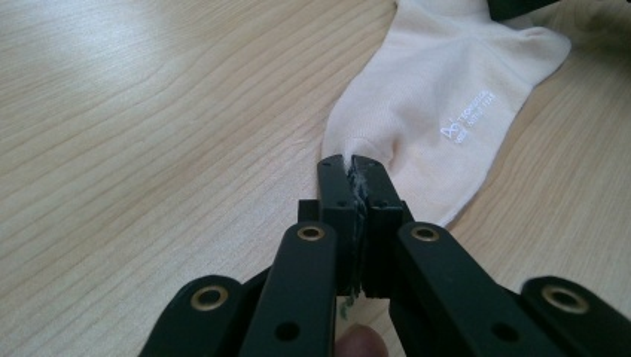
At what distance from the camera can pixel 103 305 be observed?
98mm

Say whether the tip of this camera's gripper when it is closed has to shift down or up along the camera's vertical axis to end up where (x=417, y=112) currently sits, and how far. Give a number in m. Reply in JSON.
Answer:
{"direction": "up", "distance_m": 0.034}

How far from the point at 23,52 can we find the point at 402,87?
0.544ft

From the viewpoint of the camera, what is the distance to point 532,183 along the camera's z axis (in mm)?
140

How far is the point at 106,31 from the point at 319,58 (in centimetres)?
10.2

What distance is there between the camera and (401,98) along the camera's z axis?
0.13 metres

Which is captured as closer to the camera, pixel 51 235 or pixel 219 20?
pixel 51 235

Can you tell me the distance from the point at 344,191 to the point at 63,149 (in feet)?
0.36

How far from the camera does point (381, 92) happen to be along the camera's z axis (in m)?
0.13

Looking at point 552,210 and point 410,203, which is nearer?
point 410,203

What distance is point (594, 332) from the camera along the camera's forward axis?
1.95 inches

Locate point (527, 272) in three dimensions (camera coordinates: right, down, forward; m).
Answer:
(0.079, 0.035, 0.120)

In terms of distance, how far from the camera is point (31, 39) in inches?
5.71

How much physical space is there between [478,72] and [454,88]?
23 mm

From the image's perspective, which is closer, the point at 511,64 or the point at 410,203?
the point at 410,203

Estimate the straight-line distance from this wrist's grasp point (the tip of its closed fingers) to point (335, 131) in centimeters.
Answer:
2.7

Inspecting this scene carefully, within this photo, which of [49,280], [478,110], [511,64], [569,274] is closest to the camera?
[49,280]

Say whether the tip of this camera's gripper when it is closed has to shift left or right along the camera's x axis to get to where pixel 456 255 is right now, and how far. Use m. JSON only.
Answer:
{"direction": "right", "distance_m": 0.019}

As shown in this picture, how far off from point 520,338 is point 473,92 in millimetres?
137

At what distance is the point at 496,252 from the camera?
12.2 cm

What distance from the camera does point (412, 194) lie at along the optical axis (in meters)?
0.11

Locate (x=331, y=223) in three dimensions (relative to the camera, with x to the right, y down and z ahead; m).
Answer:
(0.004, 0.011, 0.080)

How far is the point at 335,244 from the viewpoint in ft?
0.23

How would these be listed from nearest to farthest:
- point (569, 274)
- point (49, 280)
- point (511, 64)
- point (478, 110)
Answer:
point (49, 280) < point (569, 274) < point (478, 110) < point (511, 64)

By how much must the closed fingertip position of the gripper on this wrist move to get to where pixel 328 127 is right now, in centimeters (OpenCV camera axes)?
(-0.4, -2.9, 2.0)

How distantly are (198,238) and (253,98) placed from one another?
6.6 cm

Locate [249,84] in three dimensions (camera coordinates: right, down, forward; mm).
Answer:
(-30, -43, 148)
